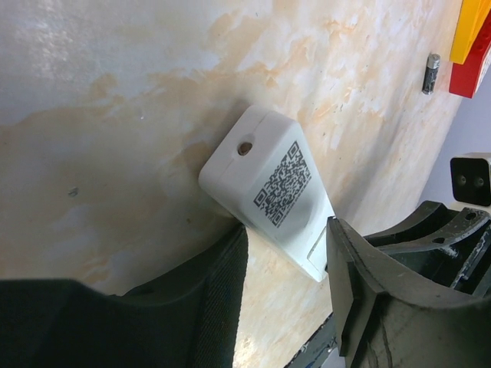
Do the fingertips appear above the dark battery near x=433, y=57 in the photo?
no

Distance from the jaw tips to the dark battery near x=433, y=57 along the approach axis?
20.0 centimetres

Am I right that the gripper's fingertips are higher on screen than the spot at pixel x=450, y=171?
no

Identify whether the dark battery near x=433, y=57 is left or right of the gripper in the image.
right

